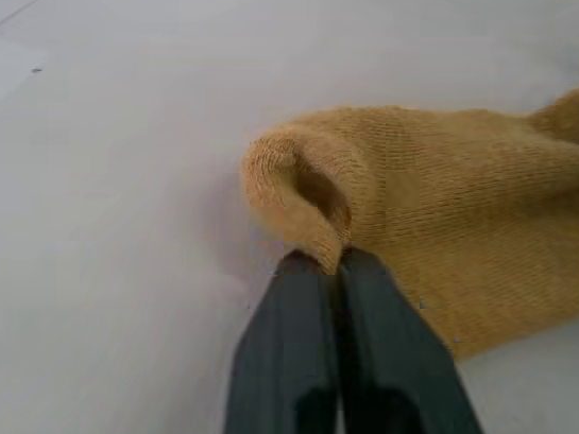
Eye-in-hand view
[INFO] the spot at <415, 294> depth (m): 0.096
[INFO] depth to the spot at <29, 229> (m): 0.097
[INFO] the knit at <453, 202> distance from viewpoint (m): 0.105
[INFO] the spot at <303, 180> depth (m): 0.101
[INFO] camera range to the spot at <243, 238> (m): 0.096
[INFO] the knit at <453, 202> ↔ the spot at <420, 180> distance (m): 0.010
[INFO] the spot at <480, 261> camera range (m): 0.103
